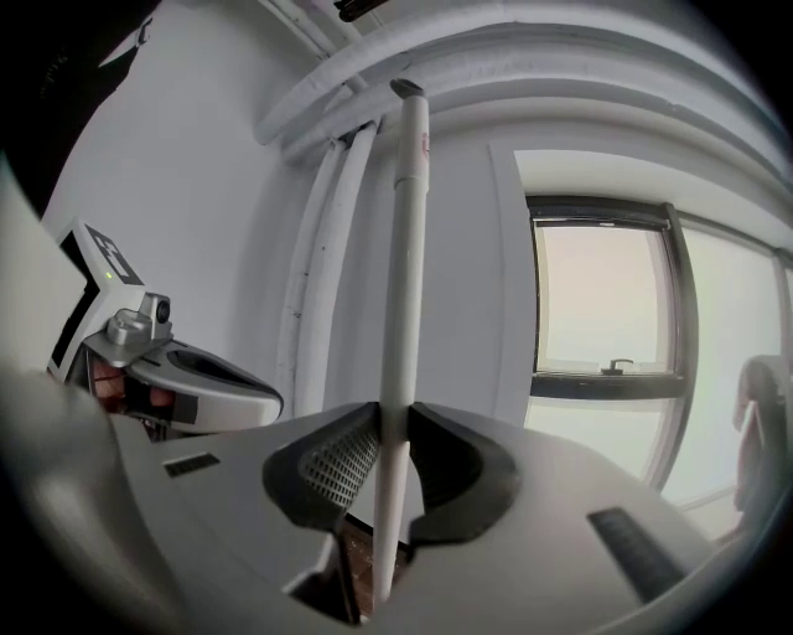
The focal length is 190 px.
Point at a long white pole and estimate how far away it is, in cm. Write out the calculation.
Location: (411, 184)
Edges: (384, 342), (417, 343)
Size in the image = sqrt((417 - 384)**2 + (343 - 342)**2) = 33 px
True size ~ 1.9 cm
Distance from the camera = focal length * true size / size in the image = 190 * 1.9 / 33 = 10.9 cm
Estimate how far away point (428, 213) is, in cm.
68.4
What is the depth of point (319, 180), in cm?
71.9
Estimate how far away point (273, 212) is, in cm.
83.4
